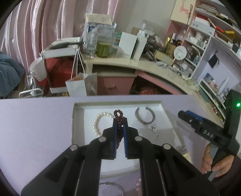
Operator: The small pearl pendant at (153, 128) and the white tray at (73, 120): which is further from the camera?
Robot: The small pearl pendant.
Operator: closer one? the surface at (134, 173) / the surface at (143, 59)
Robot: The surface at (134, 173).
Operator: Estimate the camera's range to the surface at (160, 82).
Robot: 647 millimetres.
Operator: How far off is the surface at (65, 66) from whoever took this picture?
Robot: 495 millimetres.
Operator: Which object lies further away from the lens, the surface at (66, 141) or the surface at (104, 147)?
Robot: The surface at (66, 141).
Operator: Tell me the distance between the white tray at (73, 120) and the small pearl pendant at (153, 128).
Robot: 226 millimetres.
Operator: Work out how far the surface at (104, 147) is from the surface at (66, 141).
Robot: 167 millimetres.
